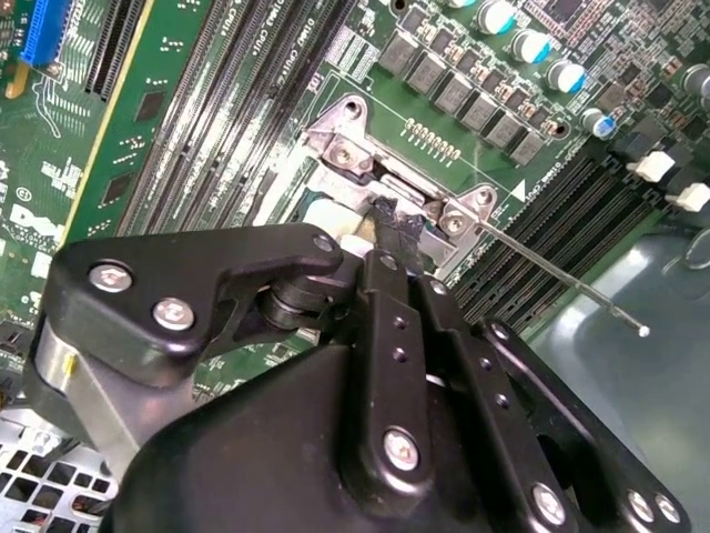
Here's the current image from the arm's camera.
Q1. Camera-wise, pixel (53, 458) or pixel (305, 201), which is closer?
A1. pixel (305, 201)

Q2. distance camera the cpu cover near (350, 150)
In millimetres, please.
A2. 142 millimeters

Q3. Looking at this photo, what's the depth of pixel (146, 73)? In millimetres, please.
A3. 112 millimeters

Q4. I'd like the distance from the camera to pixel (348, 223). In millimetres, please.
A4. 153 millimeters

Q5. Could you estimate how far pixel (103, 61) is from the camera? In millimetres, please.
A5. 123 millimeters

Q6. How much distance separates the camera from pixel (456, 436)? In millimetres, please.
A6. 80 millimeters

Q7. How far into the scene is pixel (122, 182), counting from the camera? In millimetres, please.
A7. 137 millimeters

